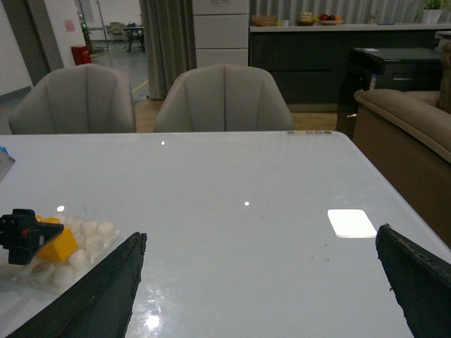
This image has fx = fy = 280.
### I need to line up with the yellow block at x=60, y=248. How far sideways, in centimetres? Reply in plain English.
I'd say 23.2 centimetres left.

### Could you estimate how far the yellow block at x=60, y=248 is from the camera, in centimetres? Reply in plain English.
I'd say 37.6 centimetres.

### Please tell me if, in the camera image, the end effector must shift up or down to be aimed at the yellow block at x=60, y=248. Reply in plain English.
The gripper should go down.

